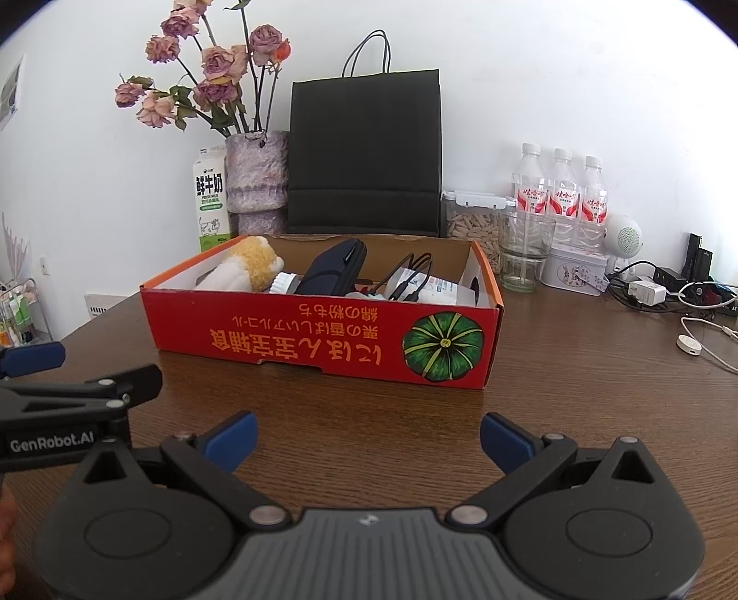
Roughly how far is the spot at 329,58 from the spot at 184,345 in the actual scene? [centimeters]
58.9 cm
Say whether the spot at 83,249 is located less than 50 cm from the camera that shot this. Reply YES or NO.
NO
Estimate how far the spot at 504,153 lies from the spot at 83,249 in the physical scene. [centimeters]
131.0 cm
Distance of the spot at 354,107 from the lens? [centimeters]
46.1 cm
